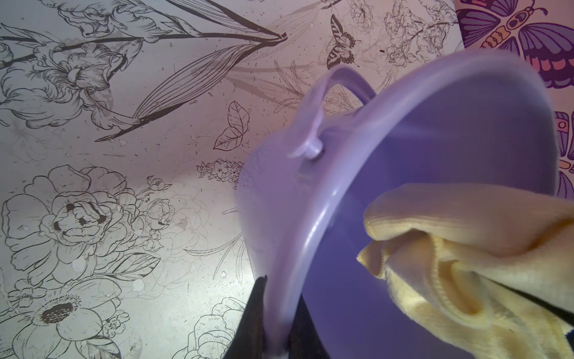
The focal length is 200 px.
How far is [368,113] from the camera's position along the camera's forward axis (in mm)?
64

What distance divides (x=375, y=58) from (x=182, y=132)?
1.152 feet

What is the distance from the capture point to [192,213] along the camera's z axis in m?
0.237

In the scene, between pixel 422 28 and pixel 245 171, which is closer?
pixel 245 171

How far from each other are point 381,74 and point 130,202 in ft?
1.406

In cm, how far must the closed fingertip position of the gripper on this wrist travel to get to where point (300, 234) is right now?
4.8

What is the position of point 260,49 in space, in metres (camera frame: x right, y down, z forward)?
(-0.023, -0.167, 0.284)

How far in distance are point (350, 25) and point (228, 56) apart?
230 millimetres

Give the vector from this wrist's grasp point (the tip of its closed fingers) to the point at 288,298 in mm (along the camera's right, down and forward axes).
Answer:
(3, -14, -32)

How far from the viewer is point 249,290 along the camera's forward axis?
9.97 inches

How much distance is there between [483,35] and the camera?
466 millimetres

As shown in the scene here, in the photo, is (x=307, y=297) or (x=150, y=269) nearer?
(x=307, y=297)

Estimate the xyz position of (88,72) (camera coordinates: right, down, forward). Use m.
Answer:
(-0.199, -0.103, 0.213)

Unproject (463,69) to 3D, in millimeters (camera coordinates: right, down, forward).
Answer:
(64, -34, 69)

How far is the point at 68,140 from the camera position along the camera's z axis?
0.203 metres

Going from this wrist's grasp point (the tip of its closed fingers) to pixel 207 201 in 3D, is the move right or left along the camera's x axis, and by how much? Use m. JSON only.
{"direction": "left", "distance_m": 0.084}

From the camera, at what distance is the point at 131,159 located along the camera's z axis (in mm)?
220

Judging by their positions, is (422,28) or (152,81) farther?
(422,28)

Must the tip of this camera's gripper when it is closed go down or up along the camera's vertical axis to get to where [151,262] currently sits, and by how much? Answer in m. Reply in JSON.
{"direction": "down", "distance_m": 0.037}

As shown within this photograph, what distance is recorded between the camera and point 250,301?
0.079 m

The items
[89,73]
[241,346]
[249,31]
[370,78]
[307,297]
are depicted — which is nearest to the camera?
[241,346]

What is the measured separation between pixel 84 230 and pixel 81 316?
0.078m

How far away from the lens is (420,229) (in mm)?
121

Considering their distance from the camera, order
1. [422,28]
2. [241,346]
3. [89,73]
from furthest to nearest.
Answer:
[422,28] > [89,73] > [241,346]

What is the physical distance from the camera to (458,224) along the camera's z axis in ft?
0.355

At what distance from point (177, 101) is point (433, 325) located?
0.987 feet

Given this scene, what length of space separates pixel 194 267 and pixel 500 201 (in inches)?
10.34
